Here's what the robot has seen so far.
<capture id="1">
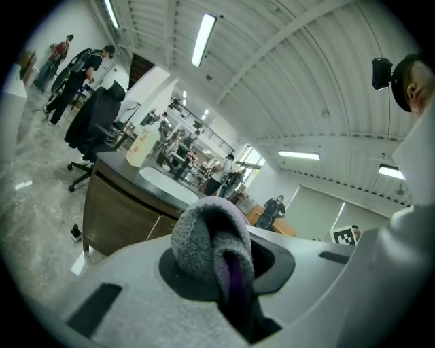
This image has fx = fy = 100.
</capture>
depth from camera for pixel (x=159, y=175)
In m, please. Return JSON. {"result_m": 0.68}
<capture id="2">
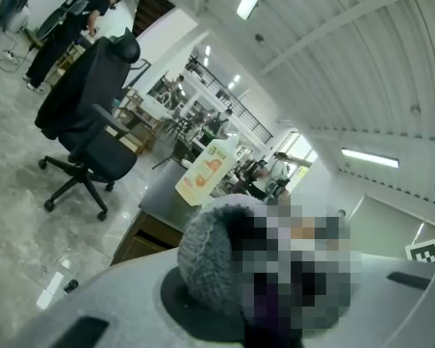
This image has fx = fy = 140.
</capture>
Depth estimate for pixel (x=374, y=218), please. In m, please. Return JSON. {"result_m": 2.35}
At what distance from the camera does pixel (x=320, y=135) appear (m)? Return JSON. {"result_m": 2.81}
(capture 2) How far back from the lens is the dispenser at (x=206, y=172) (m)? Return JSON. {"result_m": 0.48}
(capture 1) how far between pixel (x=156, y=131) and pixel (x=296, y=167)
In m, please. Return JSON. {"result_m": 4.42}
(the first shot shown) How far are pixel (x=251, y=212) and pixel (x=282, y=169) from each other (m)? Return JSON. {"result_m": 2.47}
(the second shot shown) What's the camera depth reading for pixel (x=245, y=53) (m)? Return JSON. {"result_m": 2.45}
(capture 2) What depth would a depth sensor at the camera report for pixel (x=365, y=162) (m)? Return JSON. {"result_m": 2.37}
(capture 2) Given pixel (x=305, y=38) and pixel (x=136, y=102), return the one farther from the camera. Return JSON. {"result": "pixel (x=136, y=102)"}
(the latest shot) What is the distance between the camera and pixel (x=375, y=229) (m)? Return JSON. {"result_m": 2.22}
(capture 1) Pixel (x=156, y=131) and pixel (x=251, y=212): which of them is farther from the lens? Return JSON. {"result": "pixel (x=251, y=212)"}
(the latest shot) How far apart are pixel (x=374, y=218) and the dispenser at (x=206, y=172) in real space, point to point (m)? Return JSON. {"result_m": 4.58}
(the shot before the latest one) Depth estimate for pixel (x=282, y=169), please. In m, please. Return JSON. {"result_m": 4.47}
